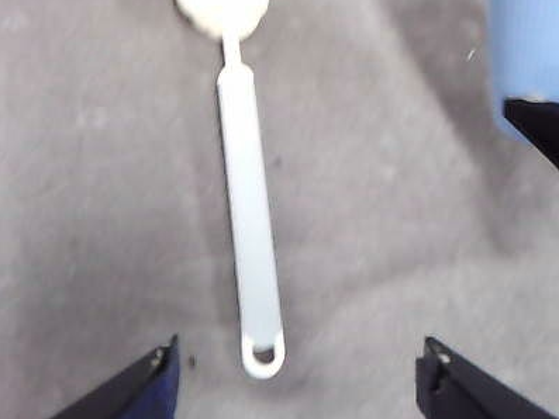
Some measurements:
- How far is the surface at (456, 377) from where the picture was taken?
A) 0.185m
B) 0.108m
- B
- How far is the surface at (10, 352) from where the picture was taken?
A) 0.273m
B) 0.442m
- A
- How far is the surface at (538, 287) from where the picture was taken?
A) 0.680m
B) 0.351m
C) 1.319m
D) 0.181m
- B
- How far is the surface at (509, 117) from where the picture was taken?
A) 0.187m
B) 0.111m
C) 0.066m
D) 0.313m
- D
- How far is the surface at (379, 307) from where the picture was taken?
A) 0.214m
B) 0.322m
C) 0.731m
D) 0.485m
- B
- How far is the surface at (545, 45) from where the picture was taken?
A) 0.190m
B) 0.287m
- B
